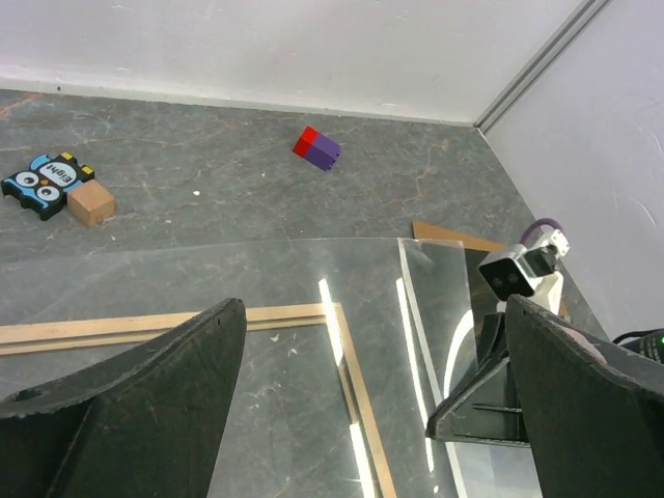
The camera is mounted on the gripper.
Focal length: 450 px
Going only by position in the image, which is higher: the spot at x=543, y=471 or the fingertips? The fingertips.
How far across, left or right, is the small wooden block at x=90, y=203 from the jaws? 283 millimeters left.
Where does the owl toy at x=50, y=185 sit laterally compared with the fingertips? 324 millimeters left.
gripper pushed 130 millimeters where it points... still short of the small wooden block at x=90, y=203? Yes.
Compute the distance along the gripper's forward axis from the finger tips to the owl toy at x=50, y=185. 252 millimeters.
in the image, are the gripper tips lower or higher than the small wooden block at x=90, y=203 Lower.
